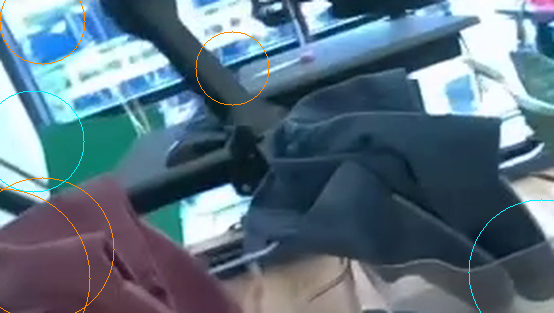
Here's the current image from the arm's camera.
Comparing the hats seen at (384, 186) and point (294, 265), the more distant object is point (294, 265).
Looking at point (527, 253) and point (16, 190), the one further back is point (16, 190).
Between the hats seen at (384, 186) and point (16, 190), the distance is 21.1 inches.
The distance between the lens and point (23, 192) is 31.2 inches.
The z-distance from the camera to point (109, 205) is 19.7 inches.
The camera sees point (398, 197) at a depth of 15.9 inches.
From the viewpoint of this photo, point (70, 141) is 126.3 inches away.
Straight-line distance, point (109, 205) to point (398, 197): 9.1 inches.
